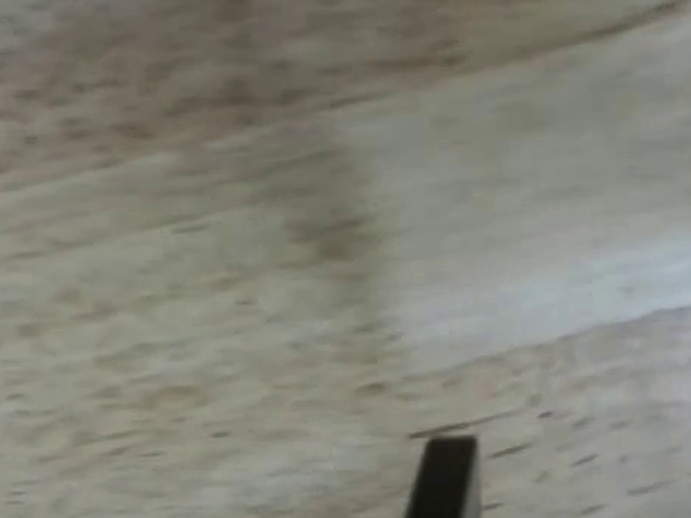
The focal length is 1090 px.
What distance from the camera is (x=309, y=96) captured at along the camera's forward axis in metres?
0.189

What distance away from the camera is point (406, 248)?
195mm

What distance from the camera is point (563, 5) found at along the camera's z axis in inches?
7.08

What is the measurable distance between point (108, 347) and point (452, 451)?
8.2cm

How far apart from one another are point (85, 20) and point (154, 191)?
0.029 meters

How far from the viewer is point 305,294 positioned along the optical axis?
20.0 cm

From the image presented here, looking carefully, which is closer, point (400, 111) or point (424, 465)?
point (424, 465)

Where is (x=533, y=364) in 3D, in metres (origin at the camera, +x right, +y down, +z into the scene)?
(0.034, 0.019, 0.199)

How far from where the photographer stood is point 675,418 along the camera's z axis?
200 millimetres

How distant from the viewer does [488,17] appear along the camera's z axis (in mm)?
182

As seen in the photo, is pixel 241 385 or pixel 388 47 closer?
pixel 388 47

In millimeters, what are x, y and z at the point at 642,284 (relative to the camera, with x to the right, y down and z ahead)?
(53, 4, 192)

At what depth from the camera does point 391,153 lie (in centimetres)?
19.1

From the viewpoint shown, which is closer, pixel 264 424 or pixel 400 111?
pixel 400 111

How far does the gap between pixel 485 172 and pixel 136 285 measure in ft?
0.211

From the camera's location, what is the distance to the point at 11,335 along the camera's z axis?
0.685 feet

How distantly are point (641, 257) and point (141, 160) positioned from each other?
0.087 meters

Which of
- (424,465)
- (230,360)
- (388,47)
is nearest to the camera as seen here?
(424,465)

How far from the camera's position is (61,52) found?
0.192 metres

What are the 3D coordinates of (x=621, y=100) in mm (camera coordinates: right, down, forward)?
(46, -27, 183)

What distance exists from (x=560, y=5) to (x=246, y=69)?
0.172ft

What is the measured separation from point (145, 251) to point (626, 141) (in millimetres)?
85

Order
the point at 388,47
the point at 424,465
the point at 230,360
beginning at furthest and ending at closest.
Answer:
the point at 230,360, the point at 388,47, the point at 424,465
